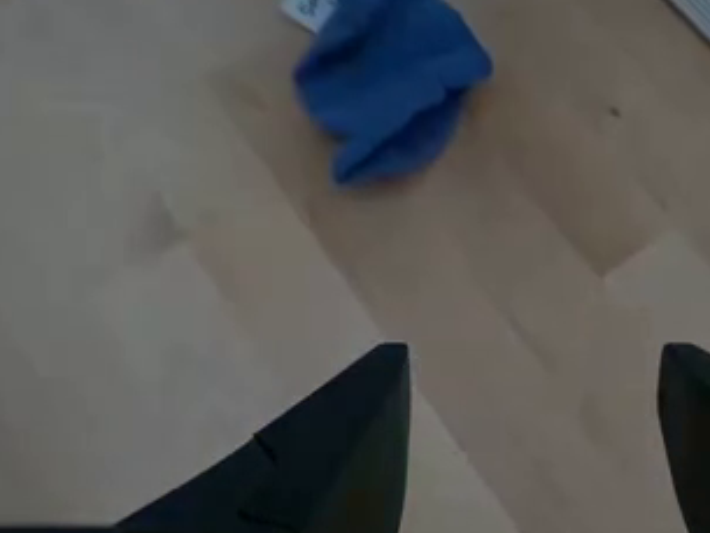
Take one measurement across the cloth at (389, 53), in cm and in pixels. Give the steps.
True size ~ 7.4 cm
Edges: (317, 34), (483, 79)
Apparent size = sqrt((483 - 317)**2 + (79 - 34)**2) = 172 px
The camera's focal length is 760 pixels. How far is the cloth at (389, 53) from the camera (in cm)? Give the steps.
Depth = focal length * true size / apparent size = 760 * 7.4 / 172 = 32.7 cm
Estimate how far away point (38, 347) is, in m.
0.28
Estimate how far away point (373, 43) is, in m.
0.34
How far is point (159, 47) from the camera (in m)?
0.34
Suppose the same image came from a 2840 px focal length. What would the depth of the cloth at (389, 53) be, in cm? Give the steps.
Depth = focal length * true size / apparent size = 2840 * 7.4 / 172 = 122.2 cm
